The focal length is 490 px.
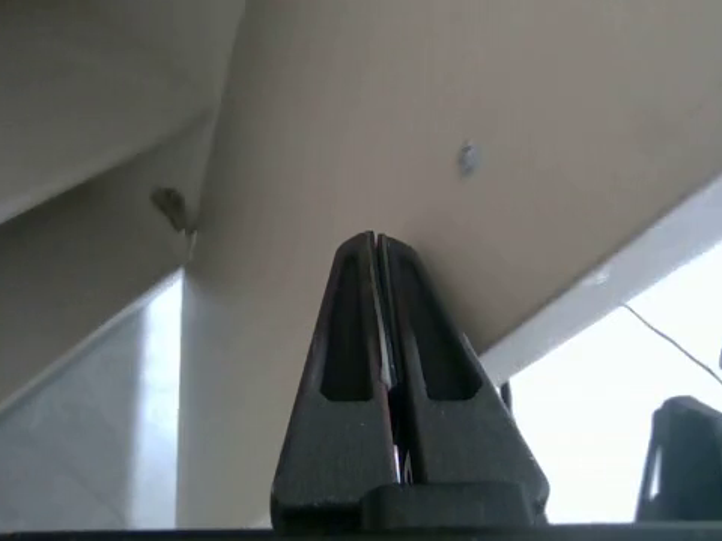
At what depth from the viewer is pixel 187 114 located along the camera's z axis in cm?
47.8

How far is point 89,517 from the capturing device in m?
0.576

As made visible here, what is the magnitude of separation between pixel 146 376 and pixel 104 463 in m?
0.127

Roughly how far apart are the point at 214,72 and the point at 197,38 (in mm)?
33

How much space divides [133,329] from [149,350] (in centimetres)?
4.0

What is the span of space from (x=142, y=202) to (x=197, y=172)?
12.1cm

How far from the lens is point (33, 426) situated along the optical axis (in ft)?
1.935

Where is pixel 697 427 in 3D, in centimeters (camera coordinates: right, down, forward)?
(26.9, 12.6, 39.4)

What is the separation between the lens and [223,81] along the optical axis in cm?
47.6

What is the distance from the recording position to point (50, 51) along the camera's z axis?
0.433 m

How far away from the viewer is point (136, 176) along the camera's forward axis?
59.0cm

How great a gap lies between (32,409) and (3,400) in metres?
0.144

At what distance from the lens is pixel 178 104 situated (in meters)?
0.473

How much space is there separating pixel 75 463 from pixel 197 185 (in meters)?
0.388

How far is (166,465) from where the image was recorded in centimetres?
65.4

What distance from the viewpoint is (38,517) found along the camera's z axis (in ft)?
1.805

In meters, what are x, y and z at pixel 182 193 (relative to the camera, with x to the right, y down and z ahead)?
(-0.215, -0.093, 0.575)

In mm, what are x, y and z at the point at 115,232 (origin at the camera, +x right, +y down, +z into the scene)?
(-331, -51, 635)
